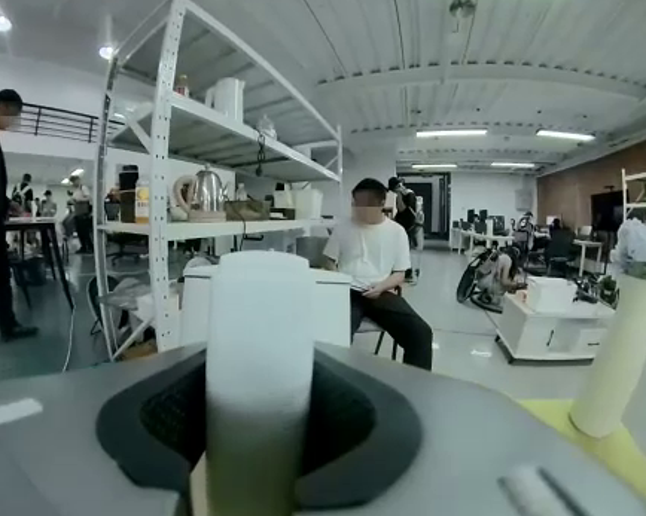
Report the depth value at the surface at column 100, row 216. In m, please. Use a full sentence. The camera sees the surface at column 100, row 216 at a depth of 0.69 m.
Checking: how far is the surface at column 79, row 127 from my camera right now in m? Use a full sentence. Measured from the camera, the surface at column 79, row 127 is 2.94 m away.
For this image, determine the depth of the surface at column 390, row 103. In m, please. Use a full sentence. Seen from the camera, the surface at column 390, row 103 lies at a depth of 3.22 m.
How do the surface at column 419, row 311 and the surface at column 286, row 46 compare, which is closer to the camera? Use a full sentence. Of the surface at column 419, row 311 and the surface at column 286, row 46, nearest the camera position is the surface at column 286, row 46.
